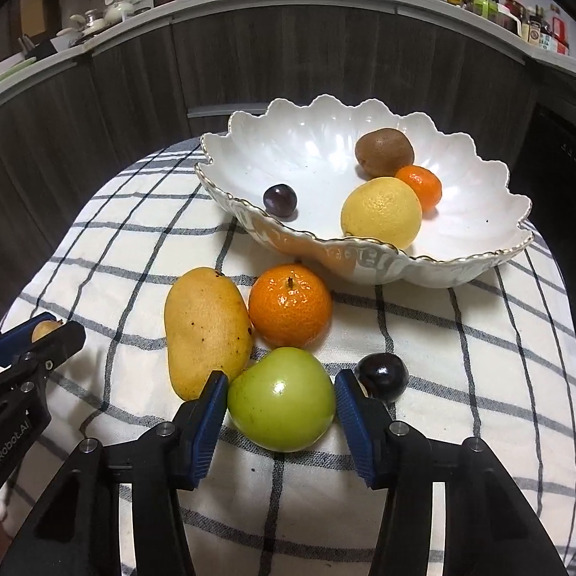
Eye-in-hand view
Input: A speaker who always confuses left and right asks for 'the left one' of the kiwi at (383, 150) and the dark grape at (280, 199) in this picture. Which do they actually want, the dark grape at (280, 199) or the kiwi at (383, 150)?
Output: the kiwi
Input: In a depth map where nearer surfaces are rendered brighter, which of the orange fruit at (290, 306) or the kiwi at (383, 150) would appear darker?
Output: the kiwi
Input: If this were one lens of a stereo pair, which would show the larger disparity between left and right images: the green apple at (282, 401) or the dark grape at (280, 199)?
Output: the green apple
Input: Suppose the dark grape at (280, 199) stays put and the kiwi at (383, 150) gets nudged away from it. Seen from the camera, does the kiwi at (383, 150) slide left or right?
Output: right
